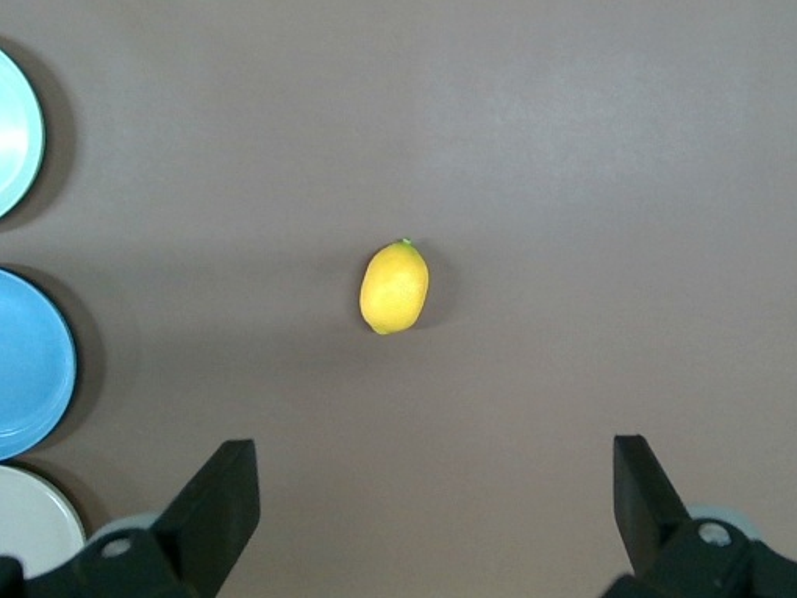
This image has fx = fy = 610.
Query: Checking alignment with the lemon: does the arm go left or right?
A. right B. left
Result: B
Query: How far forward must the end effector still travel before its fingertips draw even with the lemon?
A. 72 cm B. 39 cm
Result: B
